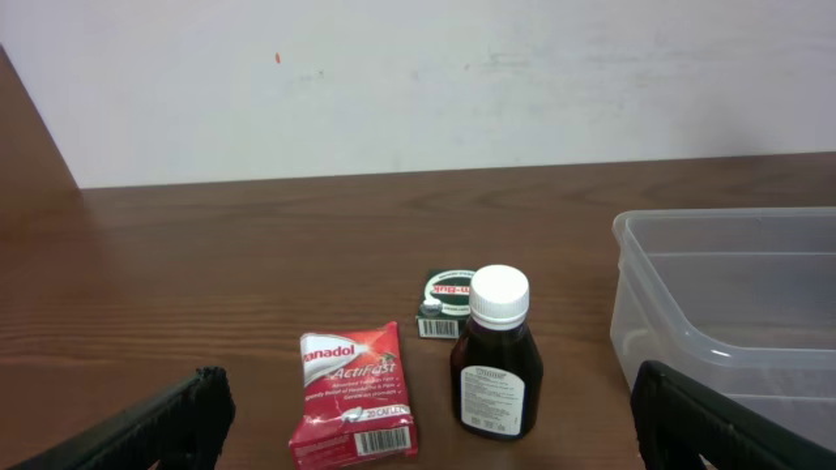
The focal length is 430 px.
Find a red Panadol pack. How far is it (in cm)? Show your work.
Location: (355, 428)
Edge pixels: (305, 402), (407, 389)
Apparent span = √((407 − 305)² + (402 − 389)²) = 103 px
Real span ≈ 6.0 cm
Distance from the camera = focal length × real span / apparent span = 430 × 6.0 / 103 = 25.0 cm
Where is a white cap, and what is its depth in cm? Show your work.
Location: (498, 282)
Edge pixels: (498, 265), (498, 329)
Apparent span = 329 − 265 = 64 px
Real span ≈ 3.3 cm
Distance from the camera = focal length × real span / apparent span = 430 × 3.3 / 64 = 22.2 cm
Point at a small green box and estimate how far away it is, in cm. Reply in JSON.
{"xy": [442, 315], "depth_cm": 32.5}
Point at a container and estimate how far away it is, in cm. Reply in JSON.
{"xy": [724, 313], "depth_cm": 32.4}
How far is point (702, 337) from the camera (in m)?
0.197
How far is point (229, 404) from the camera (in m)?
0.096
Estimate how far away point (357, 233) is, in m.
0.483
